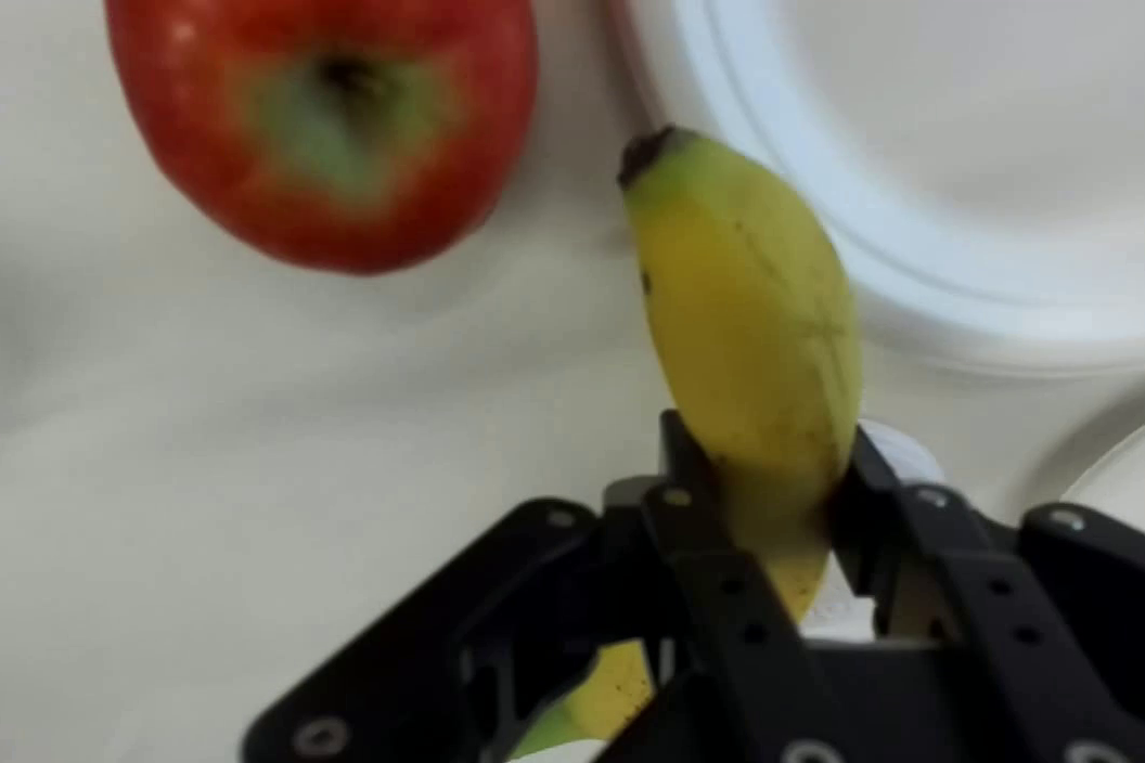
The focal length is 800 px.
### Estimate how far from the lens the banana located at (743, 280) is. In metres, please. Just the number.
0.125

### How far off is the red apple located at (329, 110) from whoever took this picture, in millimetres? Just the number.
119

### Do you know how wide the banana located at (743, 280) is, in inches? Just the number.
1.3

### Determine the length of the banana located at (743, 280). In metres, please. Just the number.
0.072

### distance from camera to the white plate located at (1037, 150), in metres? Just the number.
0.179

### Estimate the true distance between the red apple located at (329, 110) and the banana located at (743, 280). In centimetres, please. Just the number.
6.8

